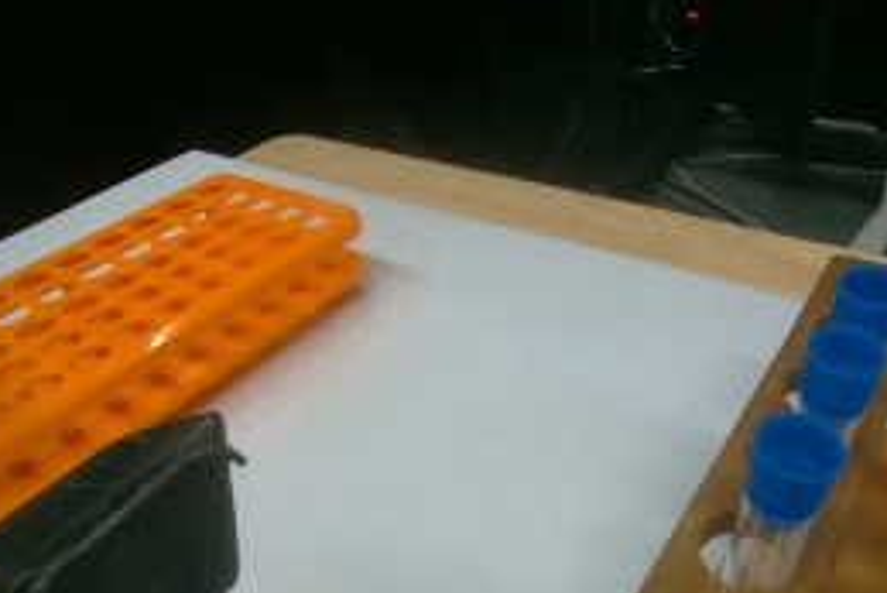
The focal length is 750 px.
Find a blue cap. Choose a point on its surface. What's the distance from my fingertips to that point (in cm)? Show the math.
Where the fingertips would meet: at (578, 443), depth ≈ 11.2 cm
Blue cap: at (799, 454), depth ≈ 13.9 cm
Forward = object depth − fingertip depth = 13.9 − 11.2 = 2.7 cm
Right of the fingertips ≈ 4.4 cm
Down from the fingertips ≈ 0.4 cm
Total distance = √(forward² + right² + down²) = √(2.7² + 4.4² + 0.4²) = 5.2 cm
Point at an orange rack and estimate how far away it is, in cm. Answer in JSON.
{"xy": [59, 358], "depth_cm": 31.7}
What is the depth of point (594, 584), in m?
0.264
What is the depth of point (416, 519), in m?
0.294
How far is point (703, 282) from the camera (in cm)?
40.1
